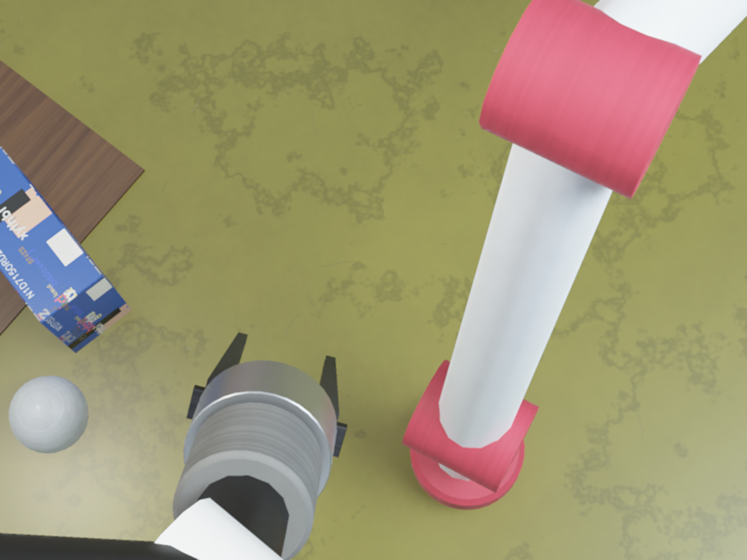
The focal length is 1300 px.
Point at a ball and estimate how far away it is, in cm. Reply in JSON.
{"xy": [48, 414], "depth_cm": 92.8}
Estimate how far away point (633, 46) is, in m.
0.499
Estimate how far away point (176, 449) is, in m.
0.972
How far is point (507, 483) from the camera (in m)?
0.921
